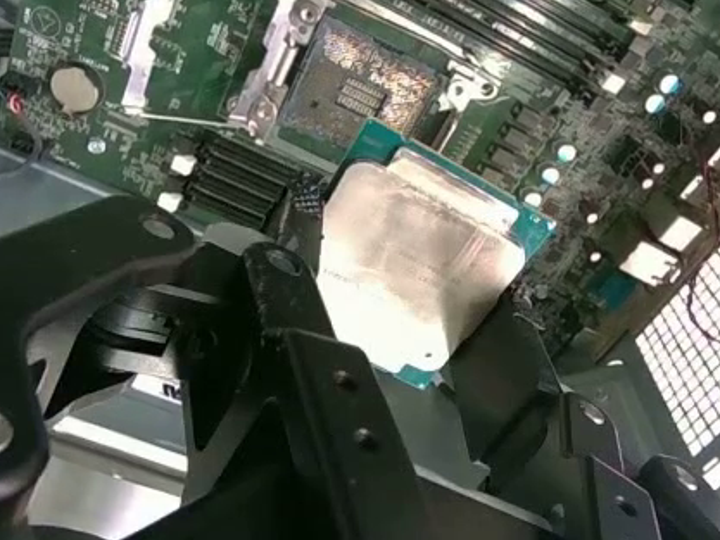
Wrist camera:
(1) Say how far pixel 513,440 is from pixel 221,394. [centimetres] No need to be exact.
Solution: I'd say 5cm.
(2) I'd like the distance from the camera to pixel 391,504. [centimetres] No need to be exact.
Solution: The camera is 7cm from pixel 391,504.
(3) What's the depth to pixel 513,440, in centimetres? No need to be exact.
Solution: Looks like 12cm.
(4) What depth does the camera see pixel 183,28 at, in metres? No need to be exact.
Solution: Maybe 0.29m.
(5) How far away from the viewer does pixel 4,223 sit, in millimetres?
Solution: Its depth is about 276mm.
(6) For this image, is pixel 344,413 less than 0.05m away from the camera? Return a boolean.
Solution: false
